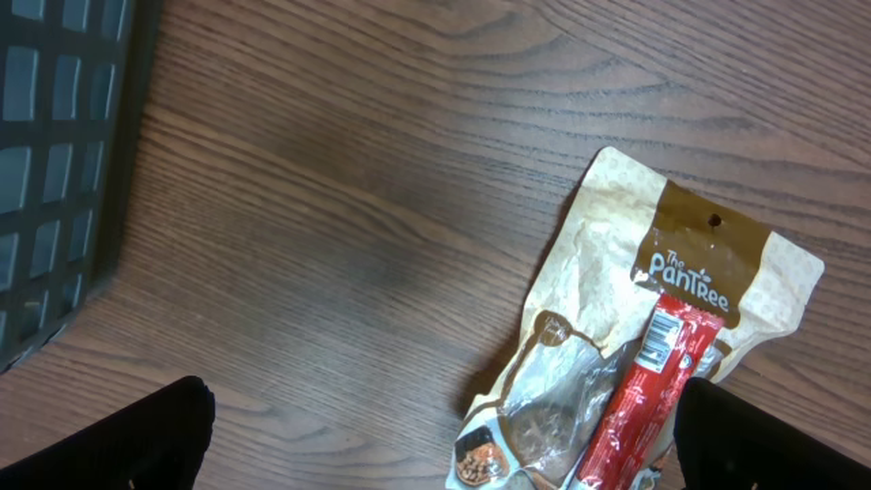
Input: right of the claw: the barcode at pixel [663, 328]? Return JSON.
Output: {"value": true}
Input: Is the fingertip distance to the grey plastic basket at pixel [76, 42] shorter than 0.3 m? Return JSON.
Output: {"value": true}
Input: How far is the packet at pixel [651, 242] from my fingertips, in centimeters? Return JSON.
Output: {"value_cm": 19.9}
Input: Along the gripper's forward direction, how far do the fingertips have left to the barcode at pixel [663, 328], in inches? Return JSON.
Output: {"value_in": 5.2}
